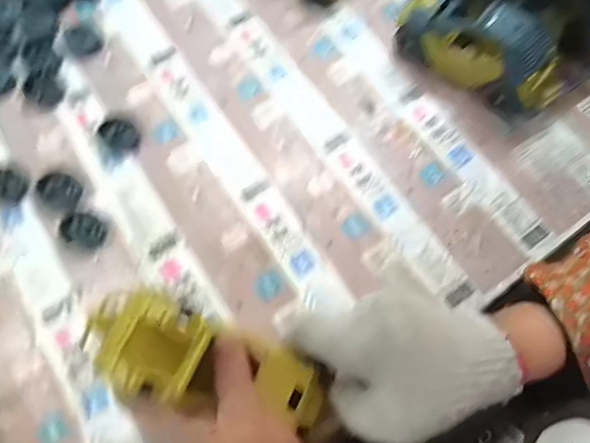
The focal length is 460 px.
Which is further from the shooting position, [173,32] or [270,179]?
[173,32]

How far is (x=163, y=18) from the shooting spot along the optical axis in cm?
53.2

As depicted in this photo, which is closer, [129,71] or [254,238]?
[254,238]

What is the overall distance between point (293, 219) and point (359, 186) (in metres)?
0.072

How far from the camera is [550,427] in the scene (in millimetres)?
284

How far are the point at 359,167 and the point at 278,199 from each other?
0.283ft

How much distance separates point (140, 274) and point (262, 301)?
0.357ft

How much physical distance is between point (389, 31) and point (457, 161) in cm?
17.1

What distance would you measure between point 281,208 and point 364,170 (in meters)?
0.091

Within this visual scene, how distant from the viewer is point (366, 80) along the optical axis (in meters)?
0.490

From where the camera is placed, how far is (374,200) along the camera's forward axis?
441 mm

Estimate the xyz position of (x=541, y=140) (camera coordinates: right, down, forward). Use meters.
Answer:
(0.251, -0.083, 0.444)

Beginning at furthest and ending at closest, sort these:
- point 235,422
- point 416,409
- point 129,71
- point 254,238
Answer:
1. point 129,71
2. point 254,238
3. point 235,422
4. point 416,409

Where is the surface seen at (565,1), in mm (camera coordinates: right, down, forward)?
(262, -214, 417)

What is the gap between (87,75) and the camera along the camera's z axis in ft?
1.671

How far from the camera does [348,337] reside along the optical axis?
11.82 inches

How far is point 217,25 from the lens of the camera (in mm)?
524

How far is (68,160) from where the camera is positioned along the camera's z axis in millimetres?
475

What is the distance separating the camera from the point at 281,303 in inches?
16.31

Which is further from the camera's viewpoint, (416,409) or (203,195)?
(203,195)

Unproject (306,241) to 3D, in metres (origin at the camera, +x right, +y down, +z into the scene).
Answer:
(0.012, 0.018, 0.429)

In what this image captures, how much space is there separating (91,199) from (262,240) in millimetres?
164

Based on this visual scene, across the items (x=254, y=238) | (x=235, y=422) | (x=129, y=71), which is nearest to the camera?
(x=235, y=422)
